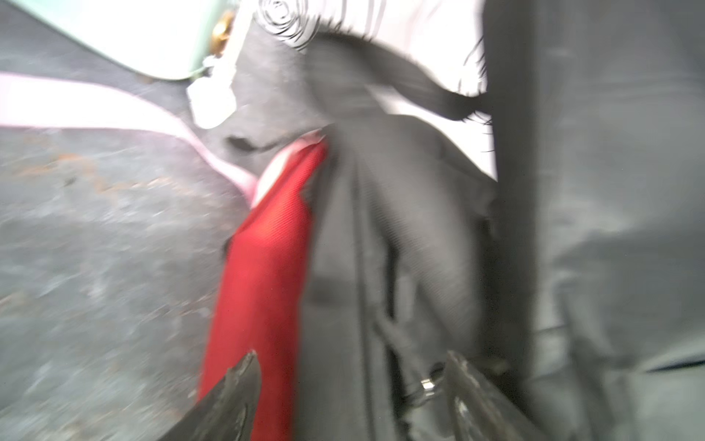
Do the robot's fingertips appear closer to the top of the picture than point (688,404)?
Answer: Yes.
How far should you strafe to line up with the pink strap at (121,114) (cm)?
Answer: About 17.0 cm to the left.
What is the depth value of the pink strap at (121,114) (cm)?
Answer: I'd say 18.2 cm.
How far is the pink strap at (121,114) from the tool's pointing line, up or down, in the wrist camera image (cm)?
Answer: About 7.3 cm up.
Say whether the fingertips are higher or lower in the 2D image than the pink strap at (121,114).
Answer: The fingertips are lower in the 2D image.
